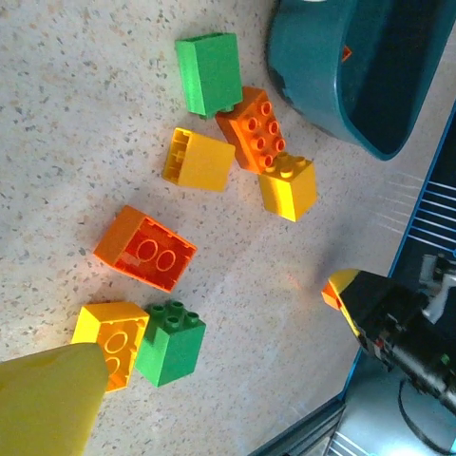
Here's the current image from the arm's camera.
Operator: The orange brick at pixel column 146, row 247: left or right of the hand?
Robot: left
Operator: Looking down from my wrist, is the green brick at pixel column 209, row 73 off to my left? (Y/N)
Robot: Y
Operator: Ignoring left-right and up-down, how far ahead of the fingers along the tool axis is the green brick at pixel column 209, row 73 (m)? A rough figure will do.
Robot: 0.15 metres
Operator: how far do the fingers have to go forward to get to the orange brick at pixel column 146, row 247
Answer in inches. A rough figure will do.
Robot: 4 inches
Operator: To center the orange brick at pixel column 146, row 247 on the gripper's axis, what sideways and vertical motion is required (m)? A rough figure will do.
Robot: left 0.07 metres; down 0.03 metres
